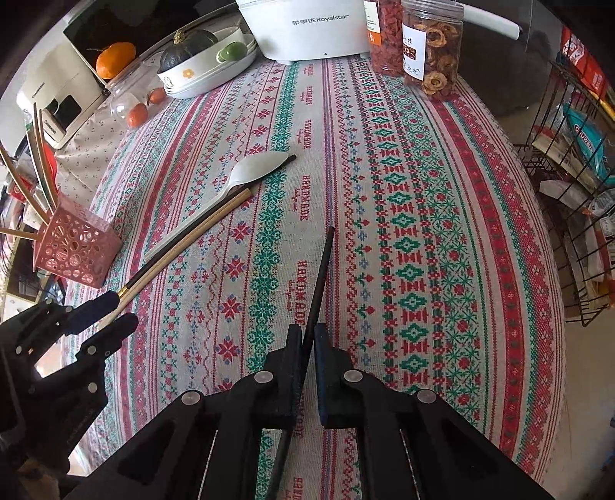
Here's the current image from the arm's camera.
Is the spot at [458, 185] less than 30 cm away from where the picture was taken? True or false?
true

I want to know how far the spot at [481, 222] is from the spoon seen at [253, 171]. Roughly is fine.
Approximately 17 cm.

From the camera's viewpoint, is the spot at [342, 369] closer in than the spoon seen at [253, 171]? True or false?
true

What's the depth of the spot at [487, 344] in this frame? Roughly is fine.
It's about 11 cm away.

